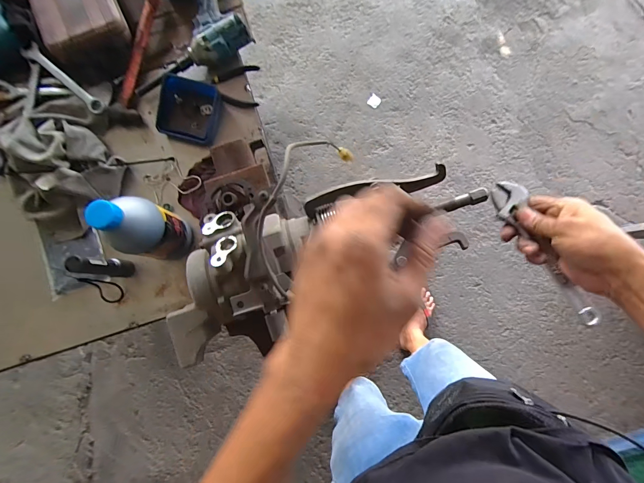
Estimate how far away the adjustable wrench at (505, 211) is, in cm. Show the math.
Edges: (503, 180), (587, 326)
Physical size across the view ~ 20.4 cm
Size in the image = sqrt((587 - 503)**2 + (326 - 180)**2) = 168 px
Focal length ~ 330 px
Distance = focal length * physical size / size in the image = 330 * 20.4 / 168 = 40.1 cm
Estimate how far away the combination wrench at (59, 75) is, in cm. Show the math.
Edges: (27, 48), (103, 110)
Physical size across the view ~ 19.2 cm
Size in the image = sqrt((103 - 27)**2 + (110 - 48)**2) = 98 px
Distance = focal length * physical size / size in the image = 330 * 19.2 / 98 = 64.7 cm
